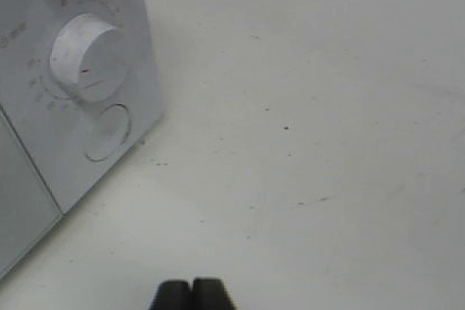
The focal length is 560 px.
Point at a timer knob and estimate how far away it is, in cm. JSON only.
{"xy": [89, 52], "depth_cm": 27.3}
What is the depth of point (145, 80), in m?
0.352
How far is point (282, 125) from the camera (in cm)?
39.4
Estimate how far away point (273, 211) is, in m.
0.353
